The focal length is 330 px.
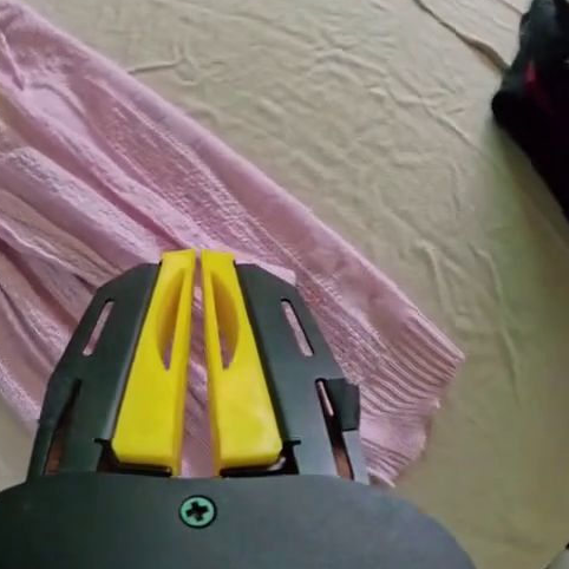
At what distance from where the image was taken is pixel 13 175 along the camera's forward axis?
0.174 m

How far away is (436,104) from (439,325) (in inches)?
7.47

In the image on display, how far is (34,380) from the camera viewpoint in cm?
16.8

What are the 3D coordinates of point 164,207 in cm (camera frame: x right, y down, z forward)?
(-7.6, -5.0, 19.9)

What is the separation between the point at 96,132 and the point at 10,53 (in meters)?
0.161

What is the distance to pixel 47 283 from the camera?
176 mm

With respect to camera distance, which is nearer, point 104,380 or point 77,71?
point 104,380

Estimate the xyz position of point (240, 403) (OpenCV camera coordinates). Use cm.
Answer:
(-0.9, 2.6, 7.1)

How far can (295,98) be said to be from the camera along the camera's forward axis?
238mm

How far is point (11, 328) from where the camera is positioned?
168 mm

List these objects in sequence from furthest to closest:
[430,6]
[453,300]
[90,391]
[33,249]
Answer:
[430,6]
[453,300]
[33,249]
[90,391]

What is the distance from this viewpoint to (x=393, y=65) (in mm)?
263

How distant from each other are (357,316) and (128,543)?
7.38 inches

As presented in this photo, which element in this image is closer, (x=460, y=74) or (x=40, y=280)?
(x=40, y=280)

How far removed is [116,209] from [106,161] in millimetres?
41

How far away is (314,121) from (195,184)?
0.351ft

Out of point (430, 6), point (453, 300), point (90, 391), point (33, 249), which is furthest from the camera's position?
point (430, 6)

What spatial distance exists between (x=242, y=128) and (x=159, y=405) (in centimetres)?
21.3

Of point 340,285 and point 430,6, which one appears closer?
point 340,285

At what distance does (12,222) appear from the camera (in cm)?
17.3

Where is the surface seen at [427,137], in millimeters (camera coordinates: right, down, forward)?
(126, -118, 256)

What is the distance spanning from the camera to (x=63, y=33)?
203 millimetres

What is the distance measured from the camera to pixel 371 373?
0.211 meters
